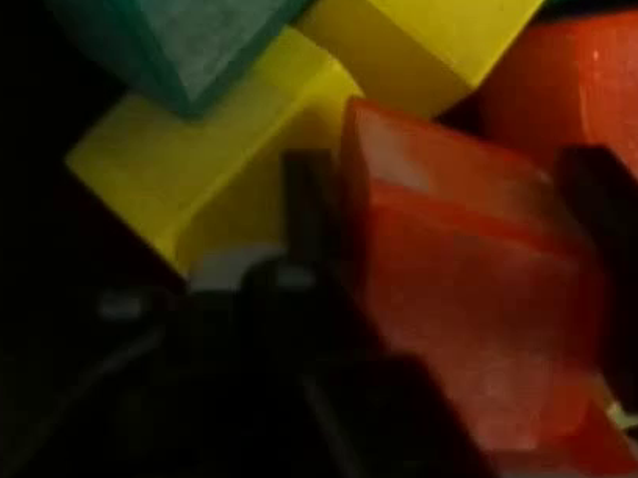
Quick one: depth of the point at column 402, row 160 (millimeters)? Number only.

160

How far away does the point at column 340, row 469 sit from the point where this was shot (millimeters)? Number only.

90

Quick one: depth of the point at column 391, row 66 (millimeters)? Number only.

183

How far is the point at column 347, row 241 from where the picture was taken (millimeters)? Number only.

159

